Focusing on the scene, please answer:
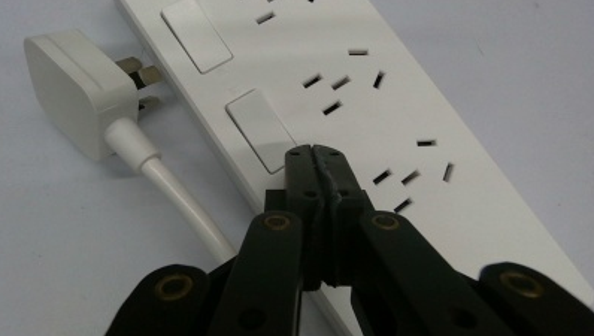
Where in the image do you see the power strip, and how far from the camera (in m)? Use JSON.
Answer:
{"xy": [397, 81], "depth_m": 0.129}

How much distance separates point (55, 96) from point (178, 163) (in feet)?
0.15

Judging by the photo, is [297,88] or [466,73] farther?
[466,73]

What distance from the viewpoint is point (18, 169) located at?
0.400 ft

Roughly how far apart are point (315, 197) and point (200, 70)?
69 millimetres

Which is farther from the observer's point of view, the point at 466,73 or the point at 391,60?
the point at 466,73

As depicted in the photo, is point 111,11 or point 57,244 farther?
point 111,11

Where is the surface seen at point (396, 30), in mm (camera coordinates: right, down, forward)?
(50, -69, 165)

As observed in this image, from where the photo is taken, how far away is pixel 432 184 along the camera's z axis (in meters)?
0.12

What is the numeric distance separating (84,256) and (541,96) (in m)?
0.22

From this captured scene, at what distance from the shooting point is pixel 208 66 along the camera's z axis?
11.7 cm

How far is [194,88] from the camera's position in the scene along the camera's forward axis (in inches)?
4.54

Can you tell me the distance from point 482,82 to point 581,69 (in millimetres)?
62

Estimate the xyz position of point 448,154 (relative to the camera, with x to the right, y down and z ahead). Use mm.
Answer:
(58, -5, 126)

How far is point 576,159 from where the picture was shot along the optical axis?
0.542ft

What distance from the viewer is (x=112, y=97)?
0.10 metres

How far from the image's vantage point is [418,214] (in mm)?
118

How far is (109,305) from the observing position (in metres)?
0.12
